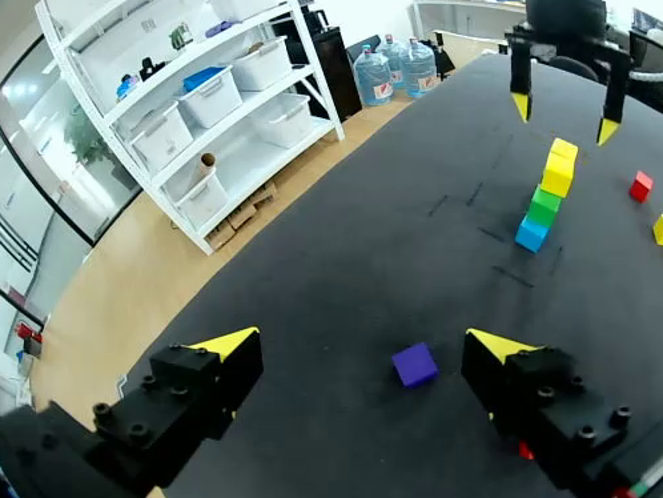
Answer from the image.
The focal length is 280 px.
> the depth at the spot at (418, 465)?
approximately 7.2 inches
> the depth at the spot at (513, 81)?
approximately 8.1 inches
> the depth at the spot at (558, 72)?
approximately 17.5 inches
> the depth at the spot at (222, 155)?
approximately 70.2 inches
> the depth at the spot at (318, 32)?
approximately 57.6 inches
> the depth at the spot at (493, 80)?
approximately 18.7 inches
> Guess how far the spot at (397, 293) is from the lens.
approximately 11.3 inches
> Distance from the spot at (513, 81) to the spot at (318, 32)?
approximately 71.2 inches
